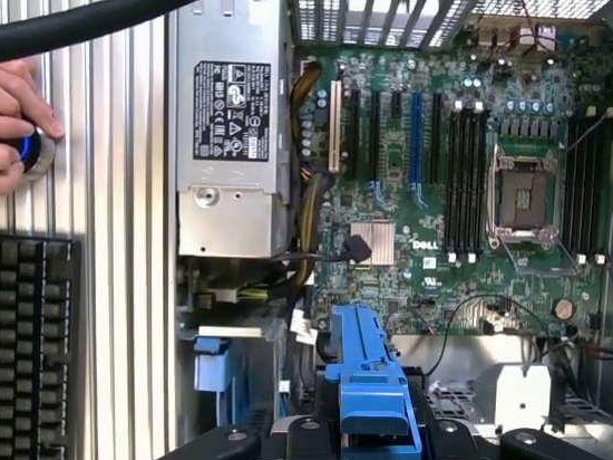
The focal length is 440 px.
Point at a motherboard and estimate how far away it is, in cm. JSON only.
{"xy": [473, 184], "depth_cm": 45.2}
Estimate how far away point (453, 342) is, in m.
0.476
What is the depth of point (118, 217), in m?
0.464
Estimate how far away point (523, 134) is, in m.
0.445
